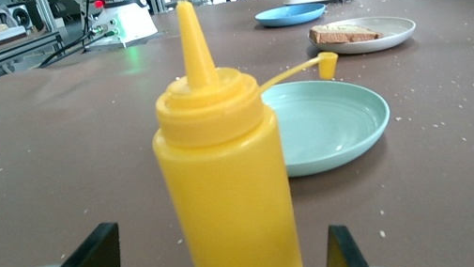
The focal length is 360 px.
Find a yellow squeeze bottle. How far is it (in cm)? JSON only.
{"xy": [216, 142], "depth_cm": 11.7}
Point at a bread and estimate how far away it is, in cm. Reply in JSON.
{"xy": [339, 33], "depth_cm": 61.3}
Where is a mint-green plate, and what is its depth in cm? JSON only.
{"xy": [330, 120], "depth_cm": 40.6}
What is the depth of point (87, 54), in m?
1.086
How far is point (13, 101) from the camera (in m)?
0.727
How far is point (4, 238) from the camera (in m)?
0.317
